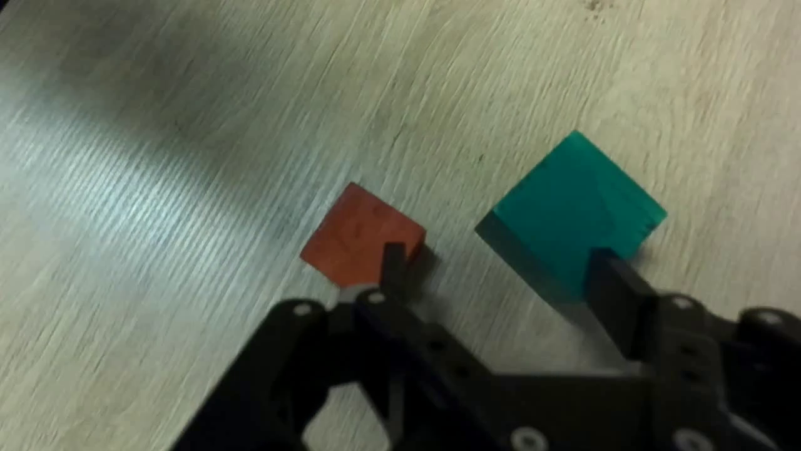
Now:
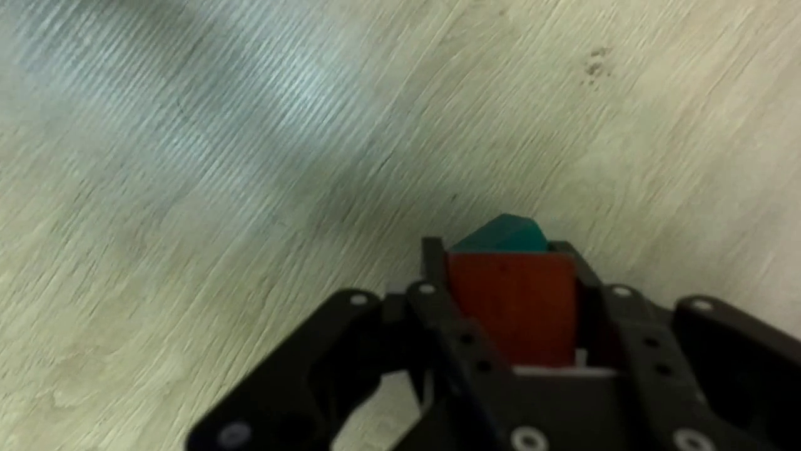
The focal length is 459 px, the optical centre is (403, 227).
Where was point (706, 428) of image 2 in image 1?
on the gripper
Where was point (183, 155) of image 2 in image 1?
[184, 173]
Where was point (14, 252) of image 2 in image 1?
[12, 310]
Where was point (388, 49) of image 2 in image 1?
[378, 30]
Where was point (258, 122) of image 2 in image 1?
[257, 125]
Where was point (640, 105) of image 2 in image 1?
[655, 27]
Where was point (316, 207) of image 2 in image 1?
[332, 198]
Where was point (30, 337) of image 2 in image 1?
[29, 408]
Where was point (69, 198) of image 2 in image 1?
[69, 240]
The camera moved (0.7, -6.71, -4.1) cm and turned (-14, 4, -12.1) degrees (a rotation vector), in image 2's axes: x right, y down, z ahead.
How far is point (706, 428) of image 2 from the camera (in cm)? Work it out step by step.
Match in image 1: it moves with the camera, so can't triangulate
Depth by eye: about 7.2 cm
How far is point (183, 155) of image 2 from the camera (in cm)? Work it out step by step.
Match in image 1: (184, 173)
Lens distortion: small
With the camera's turn undone = (184, 173) rotated by (14, -4, 12.1) degrees = (155, -5)
Parallax in y = -5 - 155 = -160 px
Pixels from centre = -5 - 227 = -232 px
Depth = (focal length * move down - pixels from centre * move ahead) / parallax = (459 * (-6.71) - (-232) * (-4.1)) / (-160) = (-3079.89 - 951.2) / (-160) = -4031.09 / (-160) = 25.2 cm
